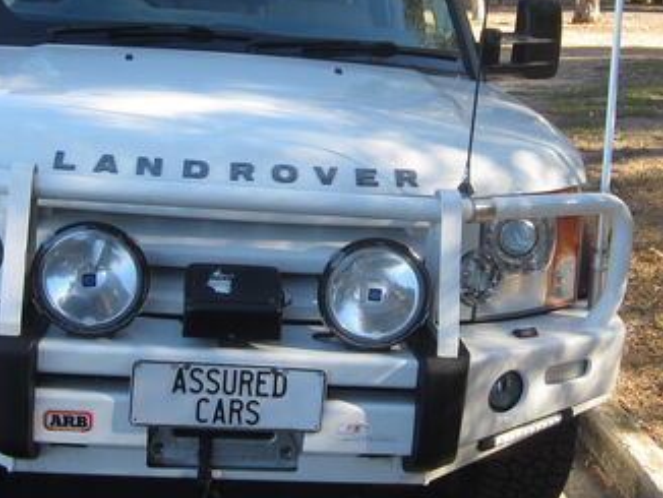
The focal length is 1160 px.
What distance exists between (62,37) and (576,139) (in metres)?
7.39

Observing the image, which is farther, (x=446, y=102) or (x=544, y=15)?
(x=544, y=15)

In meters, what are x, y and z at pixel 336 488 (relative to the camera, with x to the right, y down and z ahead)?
(0.02, 0.78, 3.84)

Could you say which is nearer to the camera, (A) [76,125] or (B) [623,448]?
(A) [76,125]

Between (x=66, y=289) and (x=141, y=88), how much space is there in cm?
79

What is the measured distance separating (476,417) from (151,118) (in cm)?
113

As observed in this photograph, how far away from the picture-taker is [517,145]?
10.6ft

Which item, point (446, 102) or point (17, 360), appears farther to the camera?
point (446, 102)

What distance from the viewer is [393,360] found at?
2.79m

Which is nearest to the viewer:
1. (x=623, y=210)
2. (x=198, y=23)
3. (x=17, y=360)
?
(x=17, y=360)

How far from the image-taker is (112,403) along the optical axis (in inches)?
107

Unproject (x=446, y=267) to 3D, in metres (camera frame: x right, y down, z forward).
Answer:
(0.28, 0.04, 2.79)

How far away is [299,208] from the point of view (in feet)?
8.97

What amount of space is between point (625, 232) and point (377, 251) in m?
0.79

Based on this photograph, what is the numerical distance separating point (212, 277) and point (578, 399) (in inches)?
42.7

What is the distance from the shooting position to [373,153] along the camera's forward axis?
3021 mm

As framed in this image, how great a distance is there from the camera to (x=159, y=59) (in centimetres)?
362

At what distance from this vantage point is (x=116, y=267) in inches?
107

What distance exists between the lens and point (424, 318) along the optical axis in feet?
9.37

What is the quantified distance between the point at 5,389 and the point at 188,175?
2.16 ft

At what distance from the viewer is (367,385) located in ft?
9.17

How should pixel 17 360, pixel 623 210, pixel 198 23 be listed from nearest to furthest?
pixel 17 360
pixel 623 210
pixel 198 23

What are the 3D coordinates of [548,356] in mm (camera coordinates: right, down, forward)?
(560, 277, 3037)
